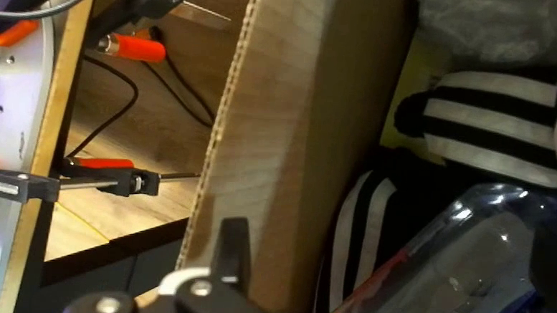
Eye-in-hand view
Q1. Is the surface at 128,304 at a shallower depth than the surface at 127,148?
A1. Yes.

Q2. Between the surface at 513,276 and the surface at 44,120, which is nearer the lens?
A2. surface at 513,276

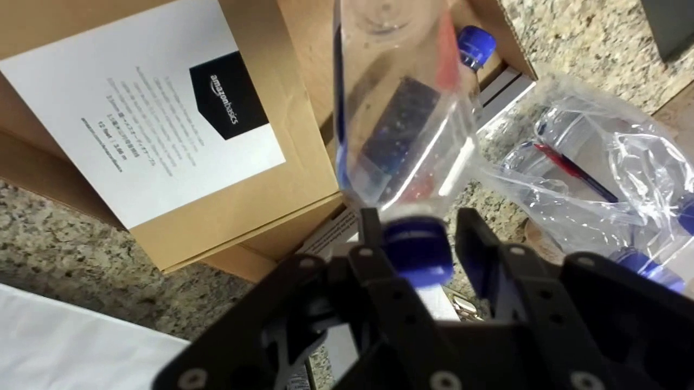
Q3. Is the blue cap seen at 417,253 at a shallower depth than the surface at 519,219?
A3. Yes.

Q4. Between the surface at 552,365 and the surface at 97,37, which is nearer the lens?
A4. surface at 552,365

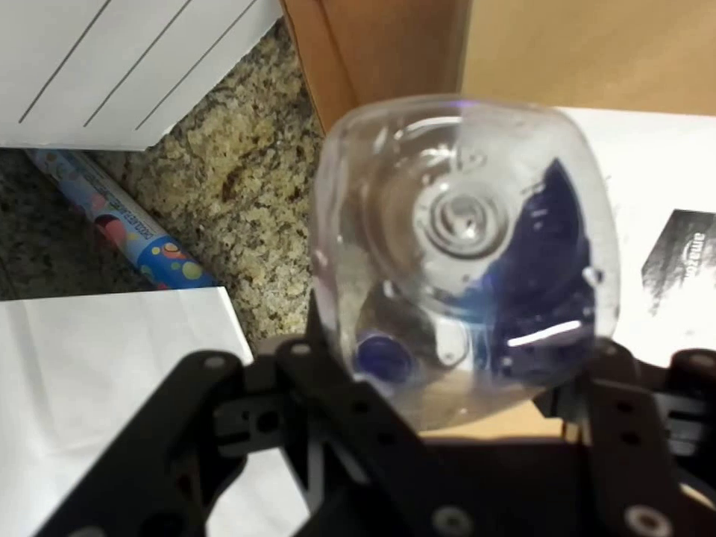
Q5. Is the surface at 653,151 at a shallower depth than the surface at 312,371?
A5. No.

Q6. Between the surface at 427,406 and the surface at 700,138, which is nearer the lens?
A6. surface at 427,406

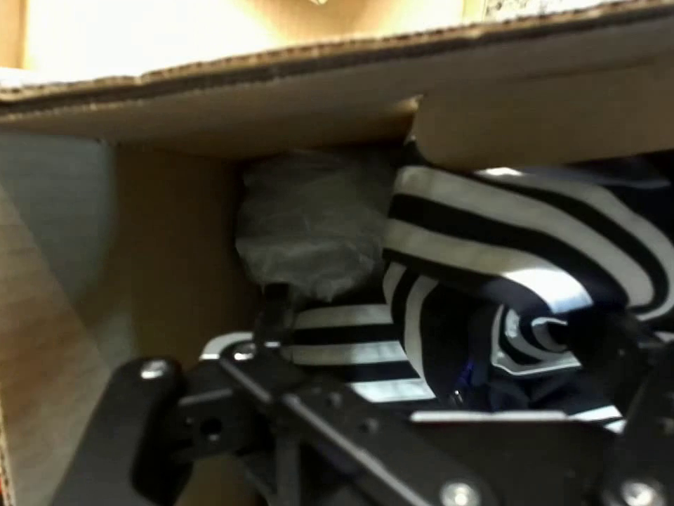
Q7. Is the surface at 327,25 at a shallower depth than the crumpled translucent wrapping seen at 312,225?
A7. No.

